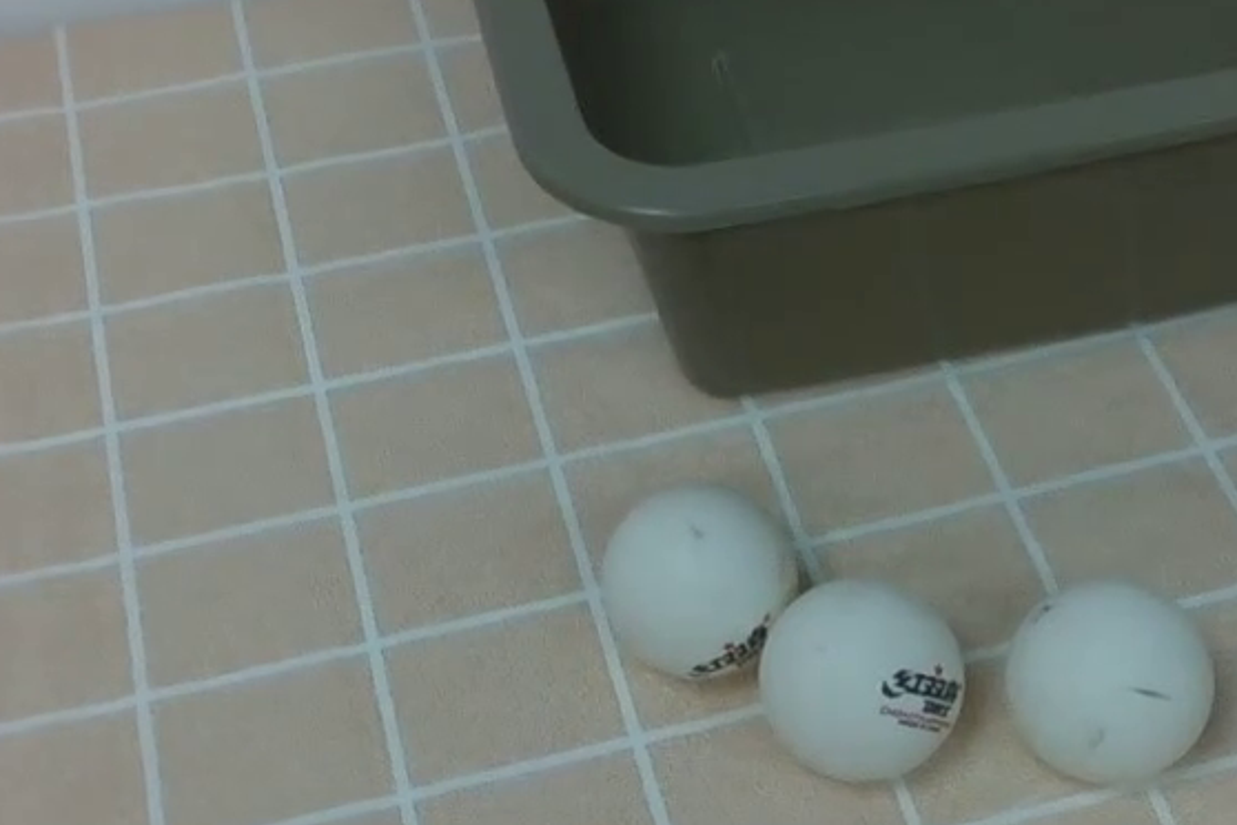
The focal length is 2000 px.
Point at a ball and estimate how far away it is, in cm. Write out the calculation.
Location: (1109, 661)
Opposite edges: (1064, 590), (1156, 774)
Apparent span = √((1156 - 1064)² + (774 - 590)²) = 206 px
Actual span ≈ 3.9 cm
Distance = focal length · actual span / apparent span = 2000 · 3.9 / 206 = 37.9 cm
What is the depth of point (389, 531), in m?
0.44
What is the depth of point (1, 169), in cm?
52.0
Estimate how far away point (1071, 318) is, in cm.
46.5
